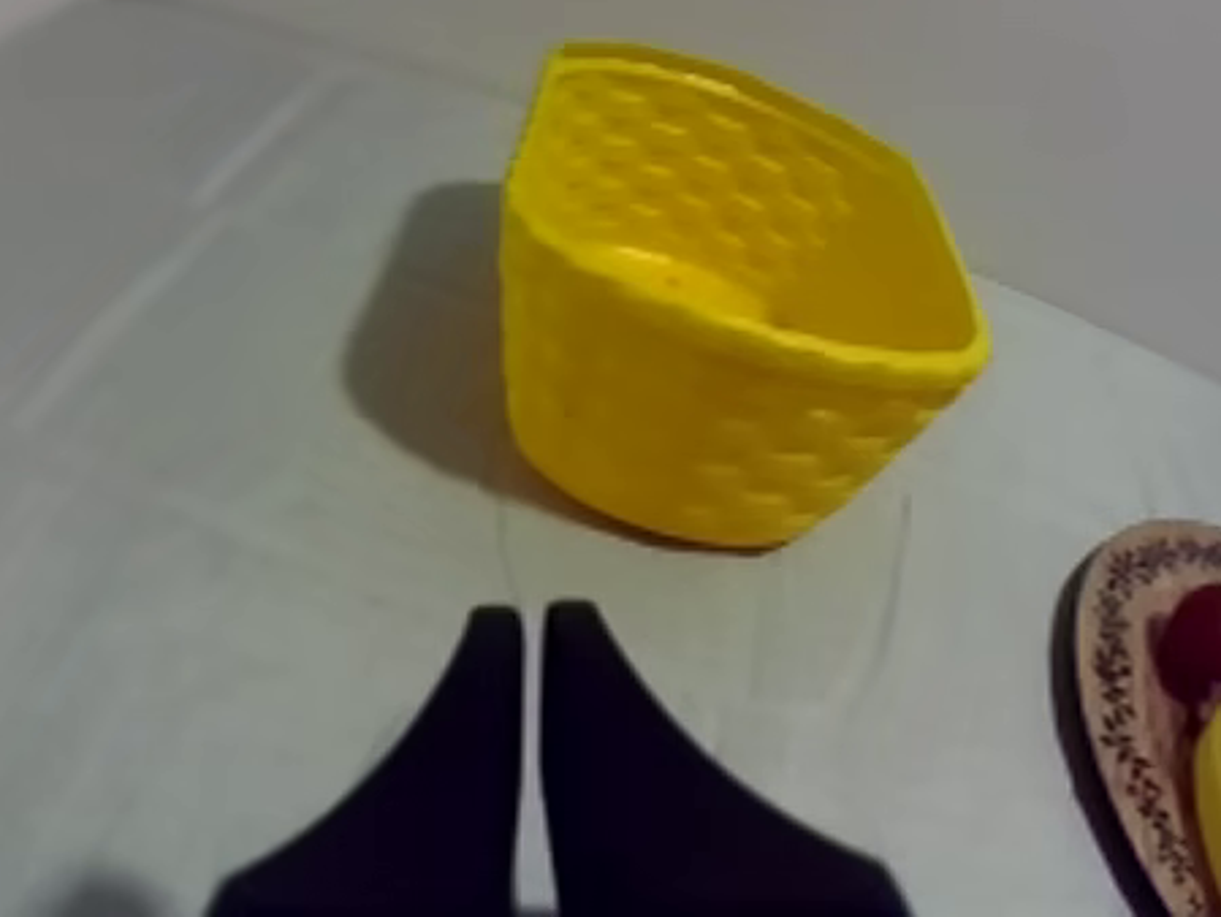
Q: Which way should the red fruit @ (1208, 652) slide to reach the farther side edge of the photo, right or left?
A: left
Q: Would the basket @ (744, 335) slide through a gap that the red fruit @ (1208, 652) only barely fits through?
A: no
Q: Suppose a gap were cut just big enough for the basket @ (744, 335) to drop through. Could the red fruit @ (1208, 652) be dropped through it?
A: yes
